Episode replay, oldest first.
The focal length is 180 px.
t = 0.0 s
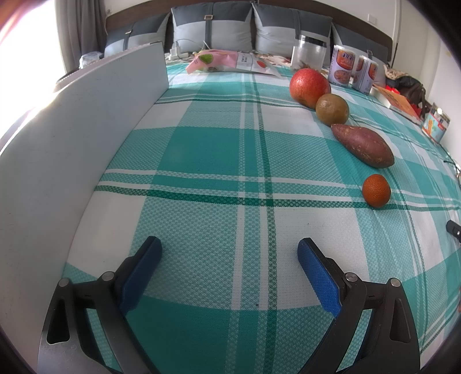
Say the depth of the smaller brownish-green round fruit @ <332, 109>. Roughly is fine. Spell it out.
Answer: eighteen centimetres
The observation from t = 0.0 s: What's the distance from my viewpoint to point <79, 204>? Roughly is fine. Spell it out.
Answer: twelve centimetres
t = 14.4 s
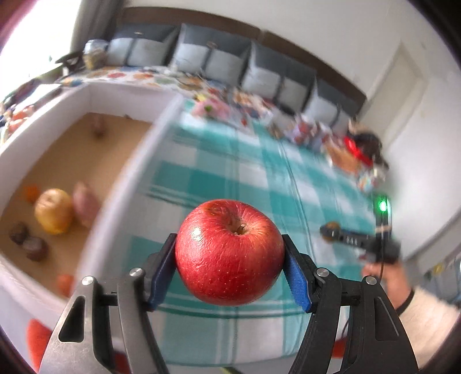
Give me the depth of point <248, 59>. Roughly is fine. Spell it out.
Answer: one hundred twelve centimetres
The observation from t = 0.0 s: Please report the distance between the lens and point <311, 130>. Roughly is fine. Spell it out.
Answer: twenty centimetres
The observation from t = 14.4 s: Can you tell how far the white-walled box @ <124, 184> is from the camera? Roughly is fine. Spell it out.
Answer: seventeen centimetres
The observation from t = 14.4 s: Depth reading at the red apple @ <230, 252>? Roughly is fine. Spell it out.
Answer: eight centimetres
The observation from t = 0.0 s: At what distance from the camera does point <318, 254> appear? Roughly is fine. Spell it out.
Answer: nine centimetres
